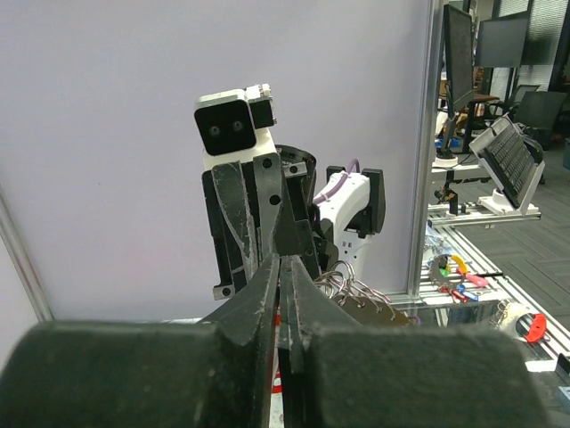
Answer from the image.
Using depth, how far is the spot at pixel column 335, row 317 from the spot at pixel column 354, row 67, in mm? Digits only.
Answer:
742
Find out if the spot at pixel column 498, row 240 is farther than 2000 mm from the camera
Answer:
Yes
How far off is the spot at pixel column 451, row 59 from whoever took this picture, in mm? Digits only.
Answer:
666
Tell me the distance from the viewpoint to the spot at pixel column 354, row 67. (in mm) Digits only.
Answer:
727
